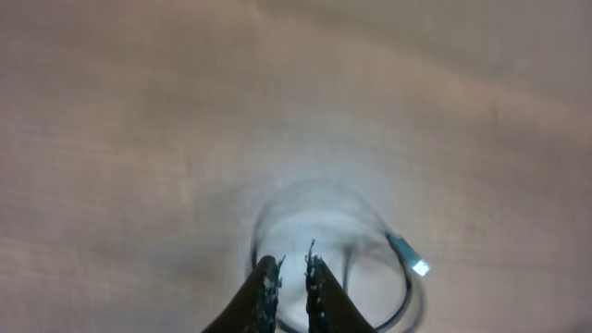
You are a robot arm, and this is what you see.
- Give me the depth of pixel <68, 197>. Report lengths in centimeters. No need to be exact. Write numbers in words.
- Thirty-one centimetres.
- How far does the camera sit from pixel <239, 310>? Report lengths in centimeters. No need to be exact. Write numbers in words.
- Six centimetres.
- Which lies at a shorter distance from the camera: pixel <118, 18> or pixel <145, 228>?
- Pixel <145, 228>.
- For this image, is the camera closer to pixel <395, 73> or not, when compared with pixel <434, 285>? Answer yes or no.
- No.
- is pixel <76, 173> closer than 80 centimetres to the camera
Answer yes or no.
- Yes.
- What's the 3D distance pixel <395, 73> to pixel <118, 18>? Report lengths in centimeters. No need to be exact. Write numbers in words.
- Thirty-seven centimetres.
- Now find how far pixel <76, 173> is from pixel <145, 228>. Report lengths in centimeters. No need to be exact. Write numbers in words.
- Ten centimetres.
